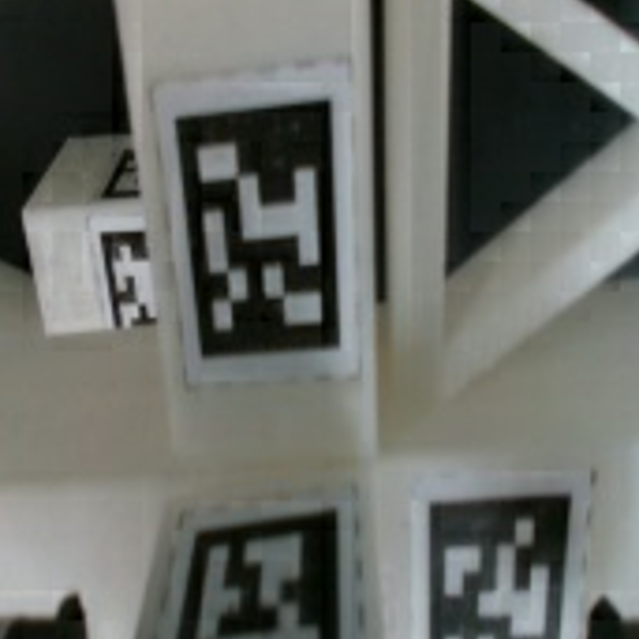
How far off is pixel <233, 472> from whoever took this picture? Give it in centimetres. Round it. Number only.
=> 9
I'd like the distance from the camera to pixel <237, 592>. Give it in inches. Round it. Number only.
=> 3
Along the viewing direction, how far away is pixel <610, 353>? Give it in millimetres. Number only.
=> 97
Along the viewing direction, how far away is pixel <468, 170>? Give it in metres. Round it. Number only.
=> 0.18
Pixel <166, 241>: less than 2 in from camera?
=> no
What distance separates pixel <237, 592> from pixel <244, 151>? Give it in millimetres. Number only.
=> 32
